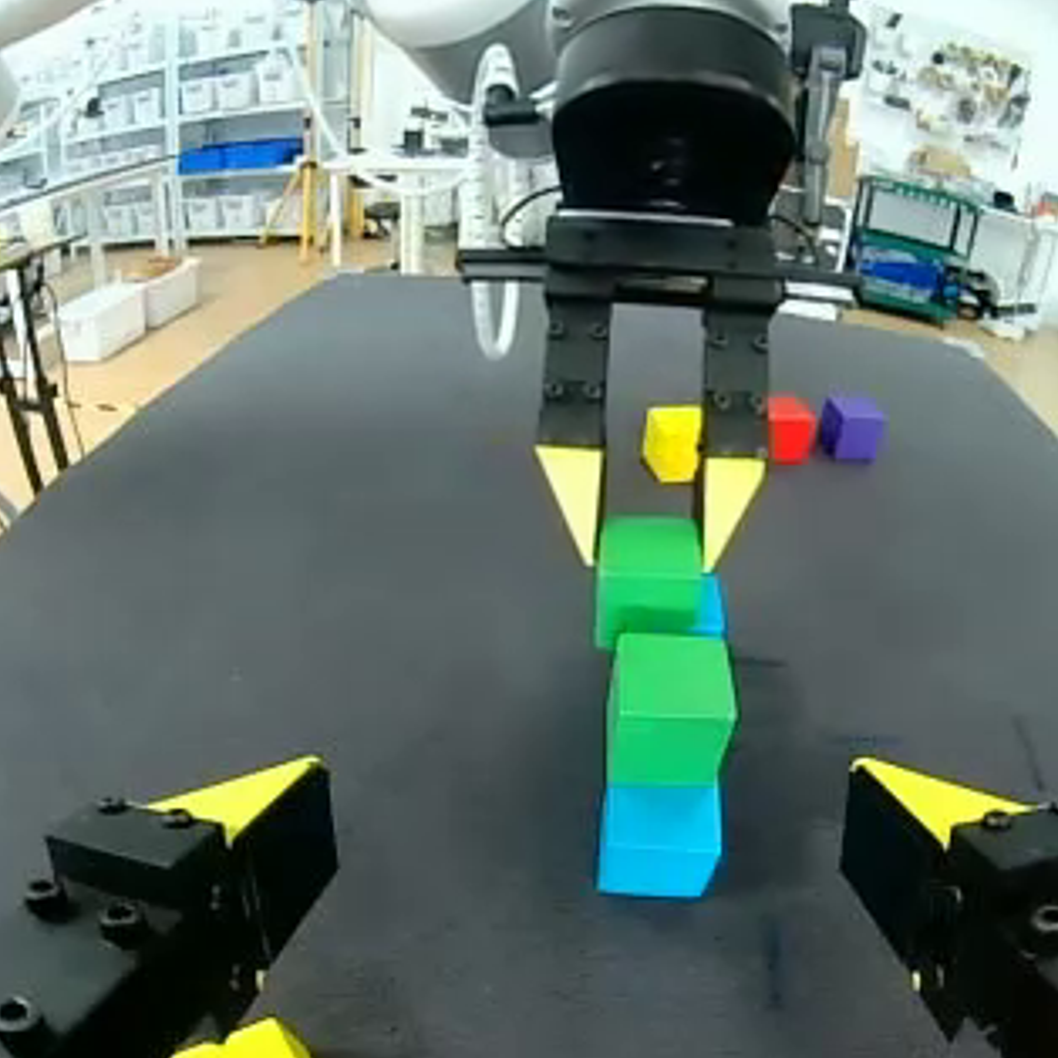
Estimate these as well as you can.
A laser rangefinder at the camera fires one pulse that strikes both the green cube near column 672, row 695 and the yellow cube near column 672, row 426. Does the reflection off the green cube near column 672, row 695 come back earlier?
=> Yes.
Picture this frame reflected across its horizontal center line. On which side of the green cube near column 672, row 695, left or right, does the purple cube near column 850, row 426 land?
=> Right.
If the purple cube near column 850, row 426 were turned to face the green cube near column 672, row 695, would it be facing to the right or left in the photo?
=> Left.
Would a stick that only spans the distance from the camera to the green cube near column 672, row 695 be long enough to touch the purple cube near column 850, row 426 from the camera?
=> No.
